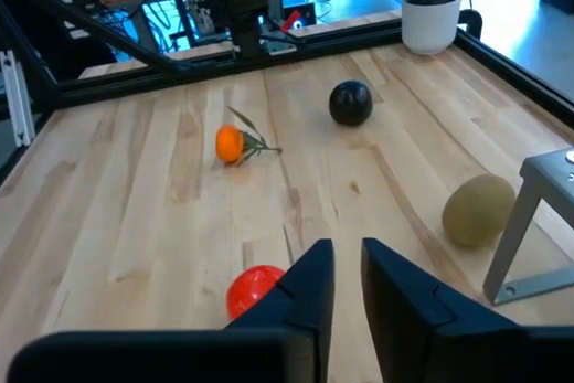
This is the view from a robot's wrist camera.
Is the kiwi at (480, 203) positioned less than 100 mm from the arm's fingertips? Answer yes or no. No.
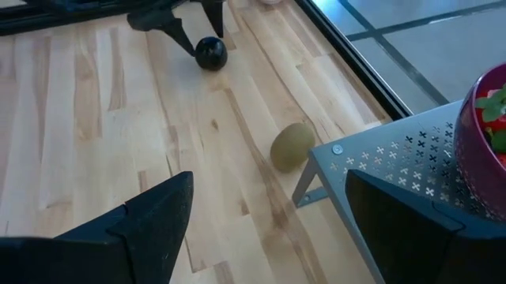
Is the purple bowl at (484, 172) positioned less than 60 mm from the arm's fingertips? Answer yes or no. No.
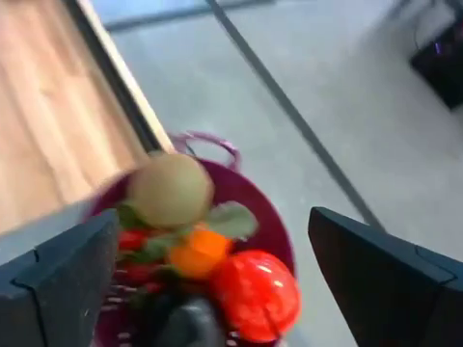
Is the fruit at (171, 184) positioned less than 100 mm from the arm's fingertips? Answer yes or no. Yes.
